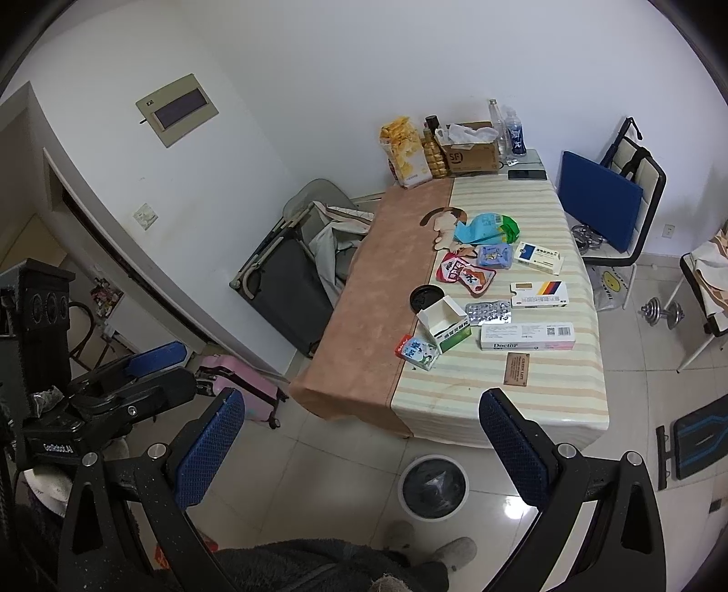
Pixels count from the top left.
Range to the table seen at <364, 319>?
70.9 centimetres
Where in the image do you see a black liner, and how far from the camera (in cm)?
<433, 486>, 90.8 centimetres
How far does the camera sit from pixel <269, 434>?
137.3 centimetres
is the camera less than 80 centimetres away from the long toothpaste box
yes
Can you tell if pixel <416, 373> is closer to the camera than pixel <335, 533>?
yes
